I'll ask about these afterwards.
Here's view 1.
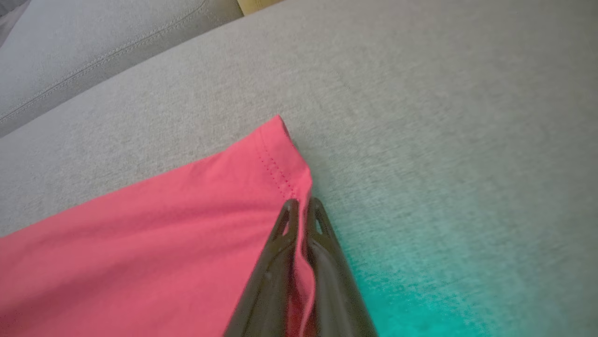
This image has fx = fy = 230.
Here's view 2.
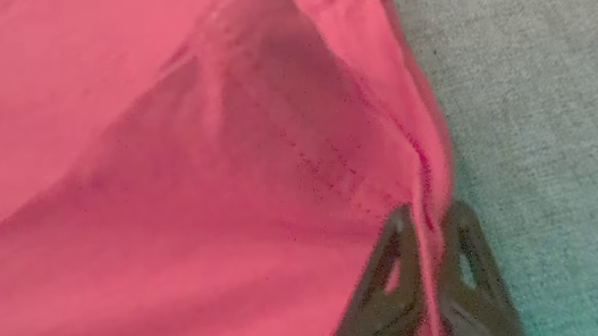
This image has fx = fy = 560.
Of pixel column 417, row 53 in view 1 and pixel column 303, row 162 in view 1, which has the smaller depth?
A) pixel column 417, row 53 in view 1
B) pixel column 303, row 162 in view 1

B)

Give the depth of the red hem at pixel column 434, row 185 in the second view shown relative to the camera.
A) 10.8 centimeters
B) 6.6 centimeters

A)

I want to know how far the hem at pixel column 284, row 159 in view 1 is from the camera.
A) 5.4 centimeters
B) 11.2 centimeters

B)

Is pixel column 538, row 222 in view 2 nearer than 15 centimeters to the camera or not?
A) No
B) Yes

B)

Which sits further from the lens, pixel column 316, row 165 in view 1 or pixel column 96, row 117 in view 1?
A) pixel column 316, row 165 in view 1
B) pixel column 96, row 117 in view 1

B)

